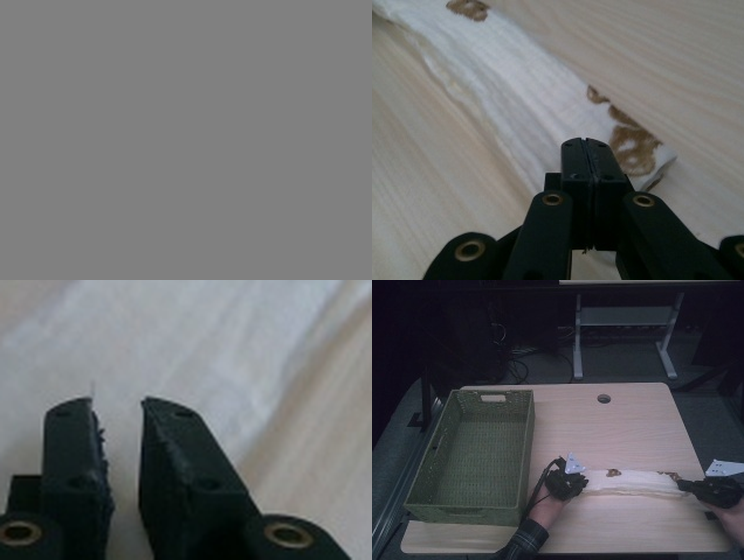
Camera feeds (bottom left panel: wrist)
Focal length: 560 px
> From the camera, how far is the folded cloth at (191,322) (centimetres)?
16.6 centimetres.
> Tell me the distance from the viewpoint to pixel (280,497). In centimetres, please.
14.7 centimetres.
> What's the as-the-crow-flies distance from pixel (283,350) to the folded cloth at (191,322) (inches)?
1.1 inches.
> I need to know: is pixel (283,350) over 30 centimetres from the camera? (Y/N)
N.
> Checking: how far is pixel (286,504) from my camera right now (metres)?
0.147 metres.
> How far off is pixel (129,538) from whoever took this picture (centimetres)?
11.7 centimetres.
